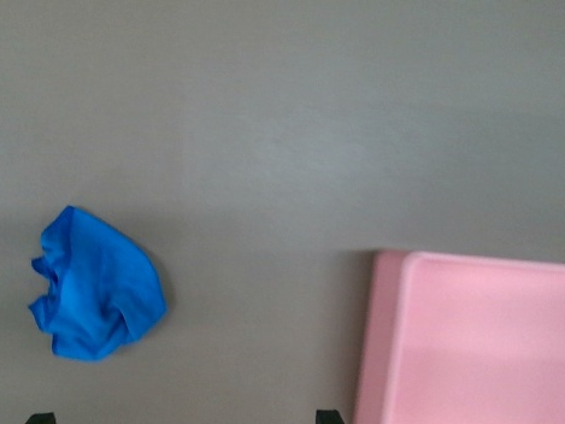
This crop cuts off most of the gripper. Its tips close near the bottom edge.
### With 200 mm more along my pointing direction, would I still be short of the cloth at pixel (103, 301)?
1) No
2) Yes
2

### If the jaws kept going straight ahead, would they pass within 46 mm of the cloth?
1) Yes
2) No
2

